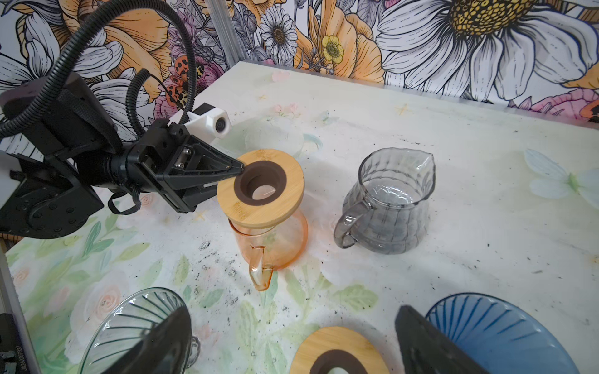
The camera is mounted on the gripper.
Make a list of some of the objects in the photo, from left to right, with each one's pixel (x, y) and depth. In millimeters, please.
orange glass mug: [260, 204]; 221 mm
blue glass bowl: [502, 338]; 166 mm

